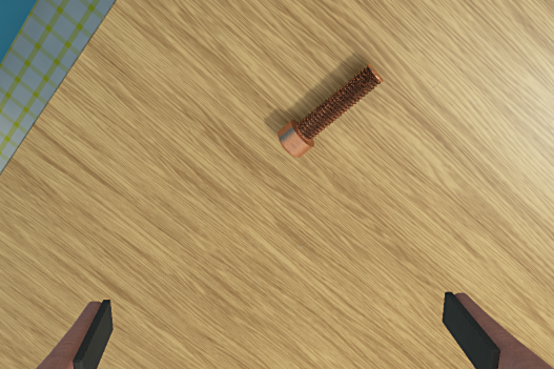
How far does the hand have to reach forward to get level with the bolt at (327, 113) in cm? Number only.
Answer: 27.1
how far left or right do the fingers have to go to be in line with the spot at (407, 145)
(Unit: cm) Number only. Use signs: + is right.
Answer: 14.0
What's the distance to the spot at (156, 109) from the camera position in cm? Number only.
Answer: 46.3
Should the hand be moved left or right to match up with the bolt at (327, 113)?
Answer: right
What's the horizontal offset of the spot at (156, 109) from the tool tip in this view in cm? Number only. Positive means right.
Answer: -9.0
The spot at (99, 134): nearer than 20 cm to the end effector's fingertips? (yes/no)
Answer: No.
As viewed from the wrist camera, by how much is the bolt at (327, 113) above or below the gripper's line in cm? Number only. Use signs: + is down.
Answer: -2.0
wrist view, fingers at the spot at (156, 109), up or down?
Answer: up
